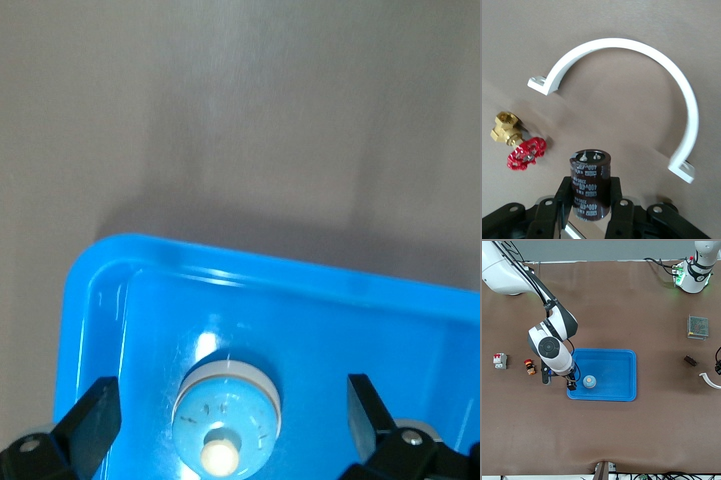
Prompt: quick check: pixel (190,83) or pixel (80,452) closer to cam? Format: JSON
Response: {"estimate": "pixel (80,452)"}

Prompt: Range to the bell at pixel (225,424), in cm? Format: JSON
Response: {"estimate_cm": 20.1}

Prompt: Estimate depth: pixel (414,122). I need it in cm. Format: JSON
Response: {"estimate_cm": 20.5}

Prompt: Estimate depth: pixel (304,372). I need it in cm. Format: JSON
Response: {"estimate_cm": 23.2}

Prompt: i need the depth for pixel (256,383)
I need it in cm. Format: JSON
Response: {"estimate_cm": 22.0}

